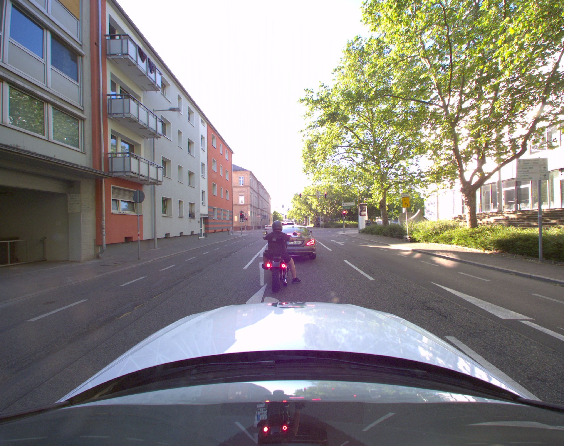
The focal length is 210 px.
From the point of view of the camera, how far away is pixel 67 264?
838 centimetres

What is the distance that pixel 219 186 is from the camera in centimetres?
2576

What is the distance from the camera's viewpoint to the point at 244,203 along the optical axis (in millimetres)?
49093

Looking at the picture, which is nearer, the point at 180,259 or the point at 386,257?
the point at 386,257

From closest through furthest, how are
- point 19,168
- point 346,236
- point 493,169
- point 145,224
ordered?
point 19,168, point 493,169, point 145,224, point 346,236

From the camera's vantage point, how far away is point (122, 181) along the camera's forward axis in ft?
35.6

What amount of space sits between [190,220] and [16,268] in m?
11.0

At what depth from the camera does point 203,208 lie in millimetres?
21074

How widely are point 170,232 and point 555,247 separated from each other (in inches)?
753

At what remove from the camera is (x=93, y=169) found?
8438mm

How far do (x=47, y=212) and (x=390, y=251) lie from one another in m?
16.0

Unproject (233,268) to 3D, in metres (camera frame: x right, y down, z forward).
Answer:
(-1.82, 1.62, 7.35)

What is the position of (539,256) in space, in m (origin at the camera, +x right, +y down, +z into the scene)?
(8.68, 1.19, 7.22)

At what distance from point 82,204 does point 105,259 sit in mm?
2518

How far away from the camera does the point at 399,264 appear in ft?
25.1

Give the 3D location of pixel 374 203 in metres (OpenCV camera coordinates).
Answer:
(8.89, -1.86, 21.26)

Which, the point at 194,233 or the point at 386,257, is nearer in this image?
the point at 386,257

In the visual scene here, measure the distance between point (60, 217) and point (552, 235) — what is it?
19303mm

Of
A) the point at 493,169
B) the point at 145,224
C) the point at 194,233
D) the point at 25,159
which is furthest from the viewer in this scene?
the point at 194,233

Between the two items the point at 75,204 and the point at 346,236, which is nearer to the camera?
the point at 75,204

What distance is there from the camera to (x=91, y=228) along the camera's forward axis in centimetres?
925

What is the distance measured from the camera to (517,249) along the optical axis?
817cm

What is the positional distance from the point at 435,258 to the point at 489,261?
1.63 metres
